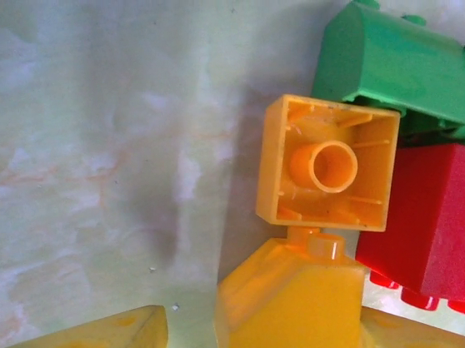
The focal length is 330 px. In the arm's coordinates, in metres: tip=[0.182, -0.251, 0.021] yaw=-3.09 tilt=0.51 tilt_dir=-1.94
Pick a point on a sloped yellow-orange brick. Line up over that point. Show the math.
Sloped yellow-orange brick: pixel (288, 320)
Spot straight below the gripper: (254, 301)
Offset right in the image ≈ 0.004 m
Offset up in the image ≈ 0.002 m
Image right, in the arm's axes = (cos(yaw), sin(yaw)) = (cos(-3.09), sin(-3.09)) = (-0.999, -0.052)
Image up, in the arm's axes = (-sin(yaw), cos(yaw)) = (0.052, -0.999)
Move = offset right × image right + offset up × image up = 0.004 × (-0.999, -0.052) + 0.002 × (0.052, -0.999) = (-0.004, -0.002) m
Target = tip + move = (0.182, -0.251) + (-0.004, -0.002) = (0.178, -0.253) m
Distance to move = √((-0.004)² + (-0.002)²) = 0.004 m
Lined up already (within 0.02 m)? 0.004 < 0.02, so yes
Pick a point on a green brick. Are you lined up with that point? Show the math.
Green brick: pixel (393, 71)
Spot straight below the gripper: (254, 301)
Offset right in the image ≈ 0.027 m
Offset up in the image ≈ 0.061 m
Image right, in the arm's axes = (cos(yaw), sin(yaw)) = (cos(-3.09), sin(-3.09)) = (-0.999, -0.052)
Image up, in the arm's axes = (-sin(yaw), cos(yaw)) = (0.052, -0.999)
Move = offset right × image right + offset up × image up = 0.027 × (-0.999, -0.052) + 0.061 × (0.052, -0.999) = (-0.024, -0.062) m
Target = tip + move = (0.182, -0.251) + (-0.024, -0.062) = (0.158, -0.313) m
Distance to move = √((-0.024)² + (-0.062)²) = 0.066 m
Lined up (within 0.02 m)? 0.066 ≥ 0.02, so no
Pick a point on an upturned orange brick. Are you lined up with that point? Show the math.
Upturned orange brick: pixel (331, 162)
Spot straight below the gripper: (254, 301)
Offset right in the image ≈ 0.020 m
Offset up in the image ≈ 0.040 m
Image right, in the arm's axes = (cos(yaw), sin(yaw)) = (cos(-3.09), sin(-3.09)) = (-0.999, -0.052)
Image up, in the arm's axes = (-sin(yaw), cos(yaw)) = (0.052, -0.999)
Move = offset right × image right + offset up × image up = 0.020 × (-0.999, -0.052) + 0.040 × (0.052, -0.999) = (-0.018, -0.041) m
Target = tip + move = (0.182, -0.251) + (-0.018, -0.041) = (0.164, -0.292) m
Distance to move = √((-0.018)² + (-0.041)²) = 0.045 m
Lined up (within 0.02 m)? 0.045 ≥ 0.02, so no
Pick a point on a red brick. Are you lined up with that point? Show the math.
Red brick: pixel (451, 225)
Spot straight below the gripper: (254, 301)
Offset right in the image ≈ 0.044 m
Offset up in the image ≈ 0.025 m
Image right, in the arm's axes = (cos(yaw), sin(yaw)) = (cos(-3.09), sin(-3.09)) = (-0.999, -0.052)
Image up, in the arm's axes = (-sin(yaw), cos(yaw)) = (0.052, -0.999)
Move = offset right × image right + offset up × image up = 0.044 × (-0.999, -0.052) + 0.025 × (0.052, -0.999) = (-0.043, -0.027) m
Target = tip + move = (0.182, -0.251) + (-0.043, -0.027) = (0.139, -0.278) m
Distance to move = √((-0.043)² + (-0.027)²) = 0.051 m
Lined up (within 0.02 m)? 0.051 ≥ 0.02, so no
